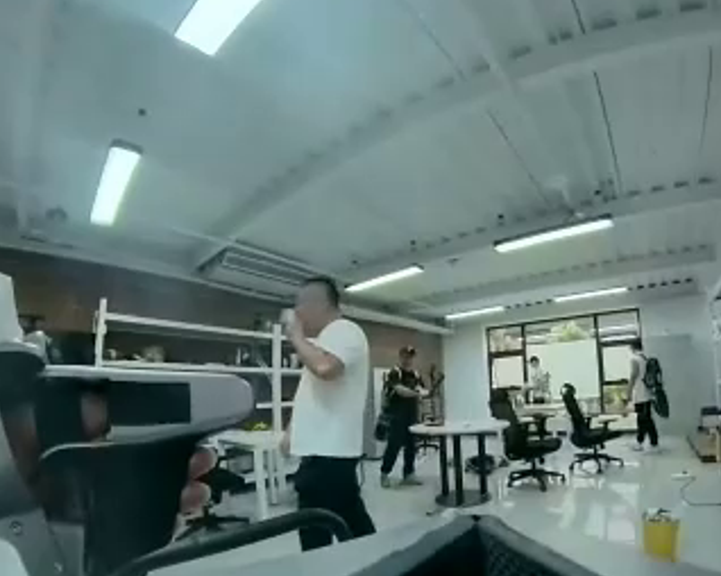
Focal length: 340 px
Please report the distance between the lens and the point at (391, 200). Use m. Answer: 2.893
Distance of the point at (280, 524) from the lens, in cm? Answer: 53.9
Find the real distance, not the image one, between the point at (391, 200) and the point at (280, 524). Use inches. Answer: 104.0
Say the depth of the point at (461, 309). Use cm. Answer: 446.1
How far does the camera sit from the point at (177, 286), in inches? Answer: 150.8
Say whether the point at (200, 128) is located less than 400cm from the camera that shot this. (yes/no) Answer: Yes.
